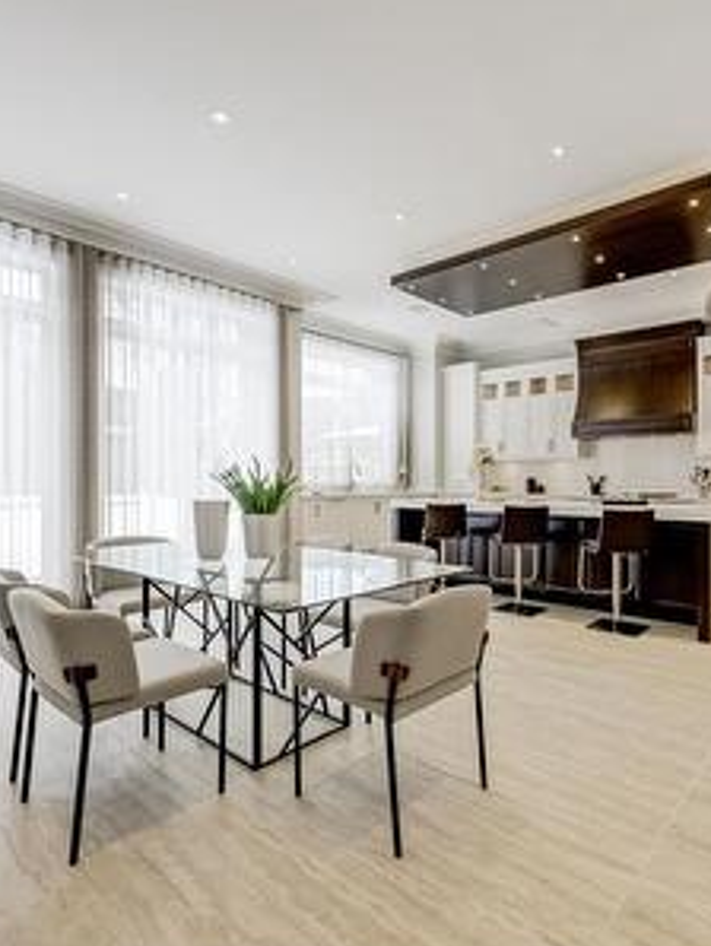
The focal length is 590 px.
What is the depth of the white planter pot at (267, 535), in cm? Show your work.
Opposite edges: (264, 513), (264, 559)
True size ≈ 22.5 cm
Size in pixels = 559 − 513 = 46 px
Distance = focal length × true size / size in pixels = 590 × 22.5 / 46 = 288.6 cm
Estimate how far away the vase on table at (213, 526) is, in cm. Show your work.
Opposite edges: (211, 498), (211, 561)
True size ≈ 31.5 cm
Size in pixels = 561 − 498 = 63 px
Distance = focal length × true size / size in pixels = 590 × 31.5 / 63 = 295.0 cm
